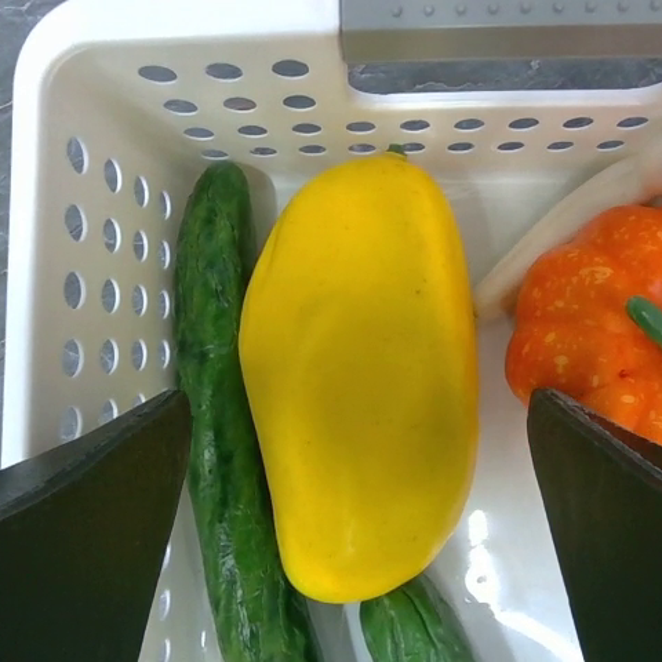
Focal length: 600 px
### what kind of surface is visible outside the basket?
It's a dark grey surface with some lighter streaks.

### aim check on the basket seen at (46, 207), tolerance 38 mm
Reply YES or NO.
NO

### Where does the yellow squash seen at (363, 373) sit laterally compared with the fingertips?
1 mm to the right

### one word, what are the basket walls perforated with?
holes

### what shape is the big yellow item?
It's a plump, elongated oval with rounded ends.

